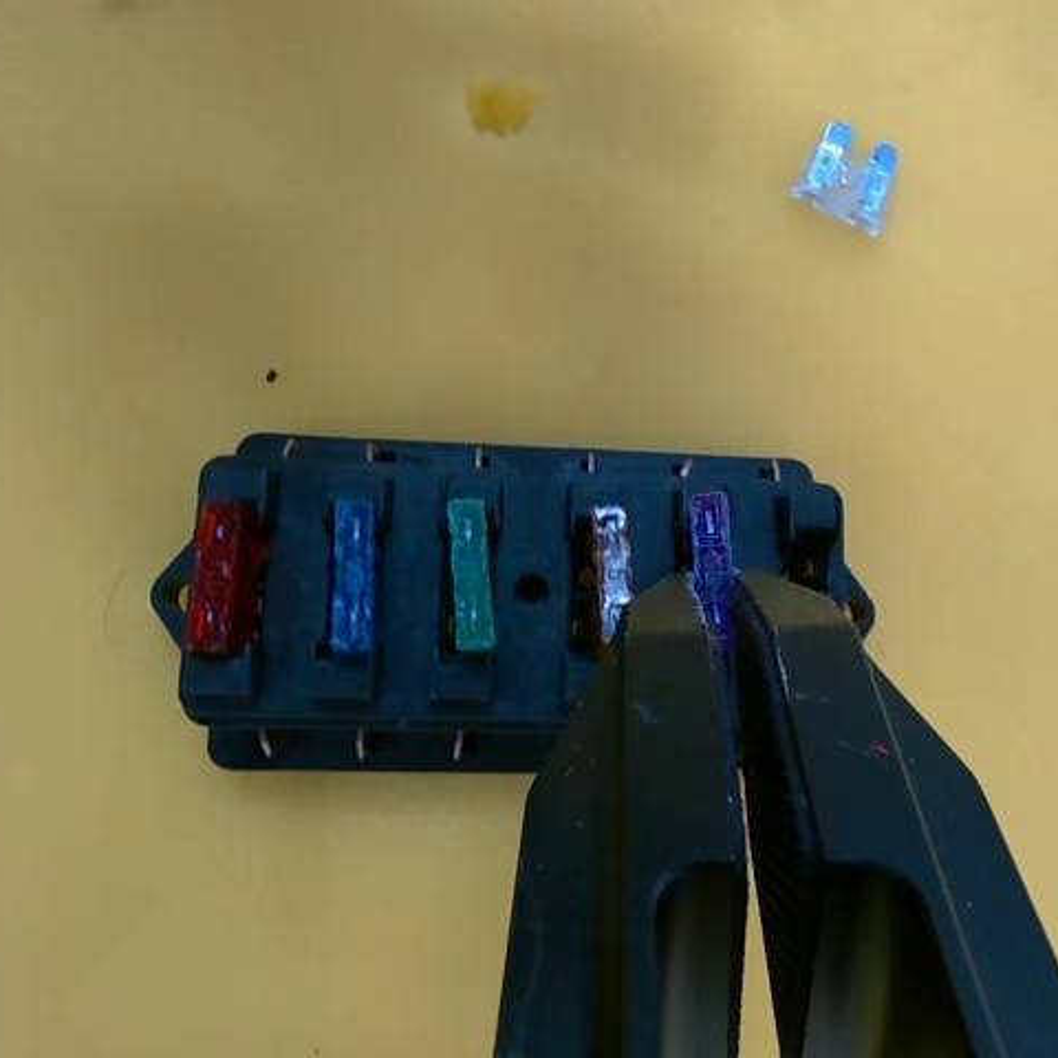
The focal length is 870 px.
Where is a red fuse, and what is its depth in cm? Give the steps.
Location: (230, 549)
Endpoints: (218, 656), (234, 500)
Size in the image = sqrt((234 - 218)^2 + (656 - 500)^2) = 157 px
True size: about 1.9 cm
Distance = focal length * true size / size in the image = 870 * 1.9 / 157 = 10.5 cm
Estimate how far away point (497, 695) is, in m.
0.12
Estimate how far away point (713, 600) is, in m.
0.11
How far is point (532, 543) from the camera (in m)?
0.12
